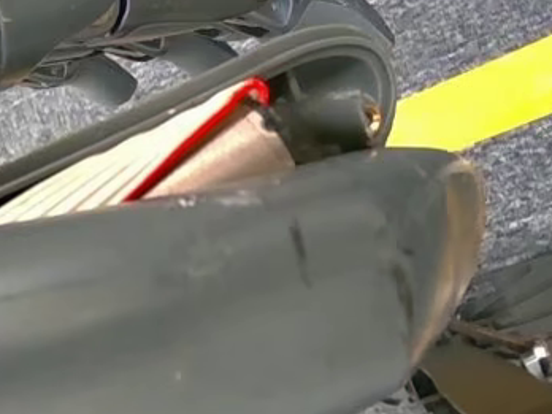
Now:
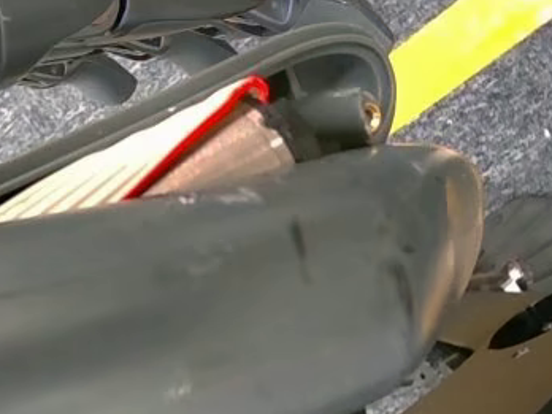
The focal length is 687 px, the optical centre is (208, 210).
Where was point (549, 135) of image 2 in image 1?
out of view
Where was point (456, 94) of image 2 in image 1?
[516, 133]
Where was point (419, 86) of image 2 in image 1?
[479, 116]
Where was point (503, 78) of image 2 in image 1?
out of view
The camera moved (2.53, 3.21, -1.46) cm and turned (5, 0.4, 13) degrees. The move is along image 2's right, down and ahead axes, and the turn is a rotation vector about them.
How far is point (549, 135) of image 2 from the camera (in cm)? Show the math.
In image 1: out of view, so can't triangulate
Depth ≈ 60.3 cm
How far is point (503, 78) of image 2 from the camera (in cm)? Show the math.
In image 1: out of view, so can't triangulate
Depth ≈ 61.3 cm
